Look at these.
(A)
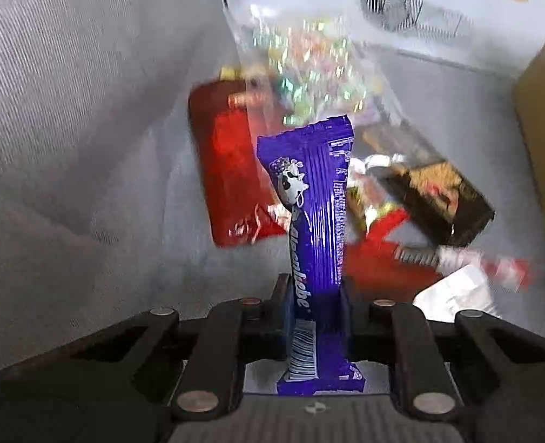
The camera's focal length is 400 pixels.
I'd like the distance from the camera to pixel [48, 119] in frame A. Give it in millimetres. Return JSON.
{"estimate_mm": 121}
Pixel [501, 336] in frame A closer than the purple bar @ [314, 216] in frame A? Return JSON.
{"estimate": true}
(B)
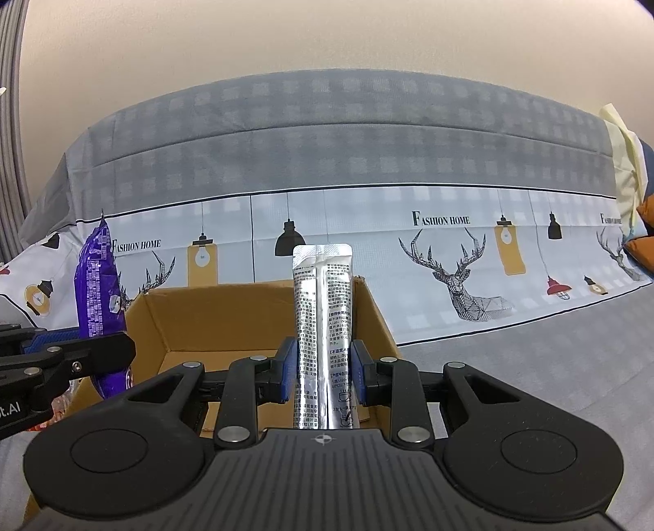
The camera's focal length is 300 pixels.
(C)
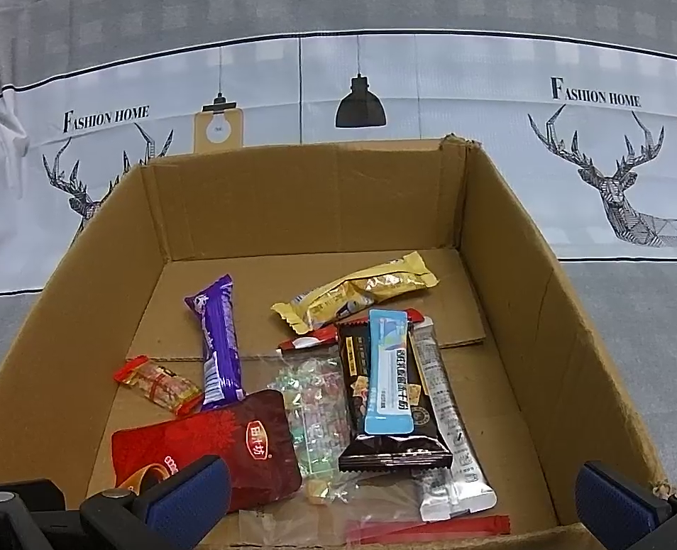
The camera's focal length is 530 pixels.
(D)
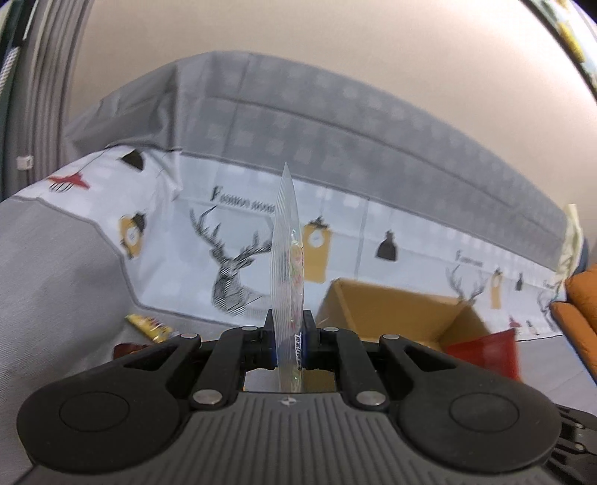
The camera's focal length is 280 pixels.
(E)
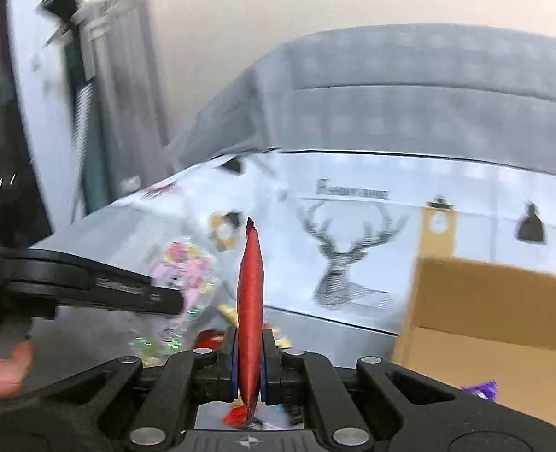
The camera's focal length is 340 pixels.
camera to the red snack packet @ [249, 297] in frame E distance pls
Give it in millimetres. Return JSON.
{"estimate_mm": 124}
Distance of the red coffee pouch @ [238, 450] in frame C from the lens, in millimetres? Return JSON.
{"estimate_mm": 277}
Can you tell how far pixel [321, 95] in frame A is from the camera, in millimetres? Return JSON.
{"estimate_mm": 252}
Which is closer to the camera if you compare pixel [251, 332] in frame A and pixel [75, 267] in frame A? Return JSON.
{"estimate": "pixel [251, 332] in frame A"}
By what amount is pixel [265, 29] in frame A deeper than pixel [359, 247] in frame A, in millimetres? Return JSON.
{"estimate_mm": 57}
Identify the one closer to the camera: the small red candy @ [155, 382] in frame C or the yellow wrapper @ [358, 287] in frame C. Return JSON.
{"estimate": "small red candy"}
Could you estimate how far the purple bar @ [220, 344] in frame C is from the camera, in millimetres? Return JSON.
{"estimate_mm": 343}
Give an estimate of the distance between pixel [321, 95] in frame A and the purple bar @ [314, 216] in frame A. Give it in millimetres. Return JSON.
{"estimate_mm": 150}
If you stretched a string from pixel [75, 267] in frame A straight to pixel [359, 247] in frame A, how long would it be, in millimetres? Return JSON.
{"estimate_mm": 146}
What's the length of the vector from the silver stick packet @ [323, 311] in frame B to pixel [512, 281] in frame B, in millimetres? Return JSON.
{"estimate_mm": 545}
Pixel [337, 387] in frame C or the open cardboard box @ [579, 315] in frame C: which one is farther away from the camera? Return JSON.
{"estimate": "pixel [337, 387] in frame C"}
